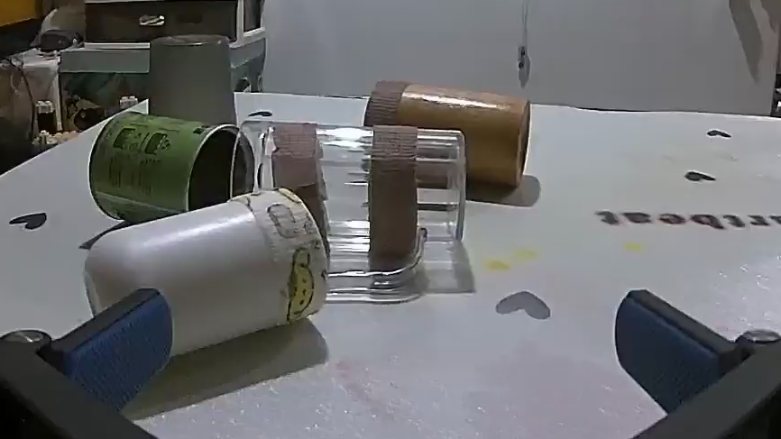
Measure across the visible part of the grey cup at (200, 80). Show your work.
Actual span ≈ 6.2 cm
Endpoints: (149, 82), (231, 79)
Span in pixels = √((231 − 149)² + (82 − 79)²) = 82 px
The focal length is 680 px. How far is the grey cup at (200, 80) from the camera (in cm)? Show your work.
Depth = focal length × actual span ÷ span in pixels = 680 × 6.2 ÷ 82 = 51.4 cm
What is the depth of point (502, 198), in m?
0.499
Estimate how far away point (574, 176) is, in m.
0.552
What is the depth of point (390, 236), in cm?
37.1
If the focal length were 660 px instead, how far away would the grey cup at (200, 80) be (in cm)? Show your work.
Depth = focal length × actual span ÷ span in pixels = 660 × 6.2 ÷ 82 = 49.9 cm
